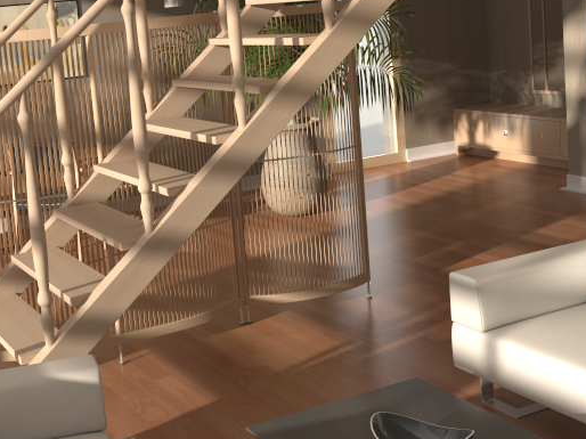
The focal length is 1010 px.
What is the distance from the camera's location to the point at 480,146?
9.70 meters

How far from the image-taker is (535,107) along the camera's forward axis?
954 cm

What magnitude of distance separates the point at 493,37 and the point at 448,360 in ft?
19.9

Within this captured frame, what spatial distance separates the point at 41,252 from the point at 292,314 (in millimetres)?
2224

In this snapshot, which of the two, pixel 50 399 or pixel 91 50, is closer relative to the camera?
pixel 50 399

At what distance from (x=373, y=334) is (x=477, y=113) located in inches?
196

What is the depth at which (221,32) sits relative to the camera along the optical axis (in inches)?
188

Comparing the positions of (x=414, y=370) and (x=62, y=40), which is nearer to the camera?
(x=62, y=40)

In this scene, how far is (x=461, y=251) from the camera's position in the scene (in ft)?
21.4

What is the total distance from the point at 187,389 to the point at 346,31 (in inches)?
68.7

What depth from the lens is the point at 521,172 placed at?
892 cm

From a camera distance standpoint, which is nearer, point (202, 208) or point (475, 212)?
point (202, 208)

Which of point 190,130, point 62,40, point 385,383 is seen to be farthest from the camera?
point 385,383

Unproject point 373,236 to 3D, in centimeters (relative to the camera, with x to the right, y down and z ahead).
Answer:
(55, 11, 706)

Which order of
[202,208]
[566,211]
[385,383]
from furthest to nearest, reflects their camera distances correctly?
1. [566,211]
2. [385,383]
3. [202,208]

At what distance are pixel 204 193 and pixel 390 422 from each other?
1126mm

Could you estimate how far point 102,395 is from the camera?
3242mm

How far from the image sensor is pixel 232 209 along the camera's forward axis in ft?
17.2

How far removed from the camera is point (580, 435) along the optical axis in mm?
3905

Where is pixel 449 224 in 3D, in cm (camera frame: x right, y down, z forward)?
(110, 3, 727)

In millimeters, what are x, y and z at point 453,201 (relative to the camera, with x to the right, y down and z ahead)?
(1238, -148, 7989)

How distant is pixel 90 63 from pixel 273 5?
3.06ft

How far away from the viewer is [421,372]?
15.1 ft
